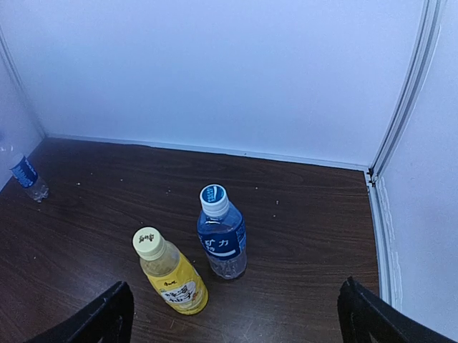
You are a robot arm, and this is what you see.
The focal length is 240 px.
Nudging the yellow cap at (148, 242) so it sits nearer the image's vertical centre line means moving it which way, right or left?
right
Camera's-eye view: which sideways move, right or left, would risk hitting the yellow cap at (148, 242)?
left
